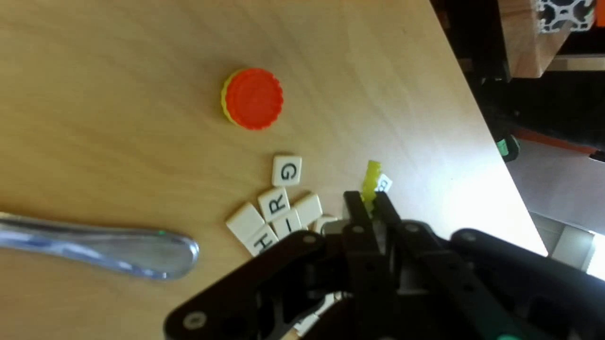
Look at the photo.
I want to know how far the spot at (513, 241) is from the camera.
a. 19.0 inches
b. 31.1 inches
a
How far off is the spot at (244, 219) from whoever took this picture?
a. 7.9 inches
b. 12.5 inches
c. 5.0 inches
a
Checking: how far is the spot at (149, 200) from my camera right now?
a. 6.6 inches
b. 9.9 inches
a
